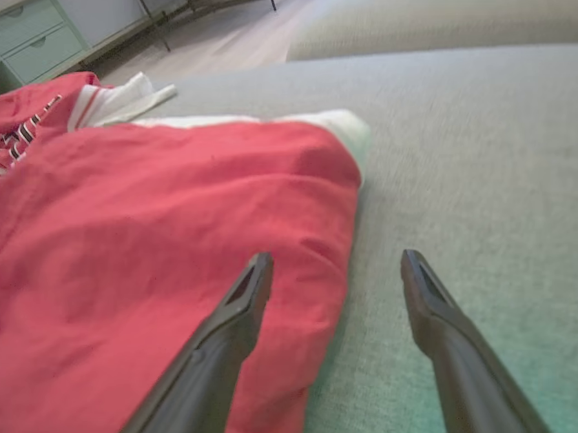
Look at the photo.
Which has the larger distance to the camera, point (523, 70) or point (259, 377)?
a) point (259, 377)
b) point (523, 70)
b)
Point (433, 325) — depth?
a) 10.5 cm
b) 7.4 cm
b)
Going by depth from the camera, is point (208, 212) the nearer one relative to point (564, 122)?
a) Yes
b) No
a)
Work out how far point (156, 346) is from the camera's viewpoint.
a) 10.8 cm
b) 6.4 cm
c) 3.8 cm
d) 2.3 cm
a)
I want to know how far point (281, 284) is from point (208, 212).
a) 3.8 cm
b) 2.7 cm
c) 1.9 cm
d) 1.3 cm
a)
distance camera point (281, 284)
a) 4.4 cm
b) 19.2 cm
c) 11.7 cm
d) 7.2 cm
c)
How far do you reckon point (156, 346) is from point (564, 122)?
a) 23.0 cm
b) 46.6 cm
a)
